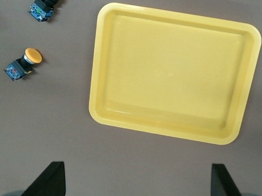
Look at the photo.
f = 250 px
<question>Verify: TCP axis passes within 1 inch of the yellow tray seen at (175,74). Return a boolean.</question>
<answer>false</answer>
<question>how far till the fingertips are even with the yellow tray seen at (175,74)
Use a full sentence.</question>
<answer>The gripper's remaining advance to be level with the yellow tray seen at (175,74) is 0.391 meters.</answer>
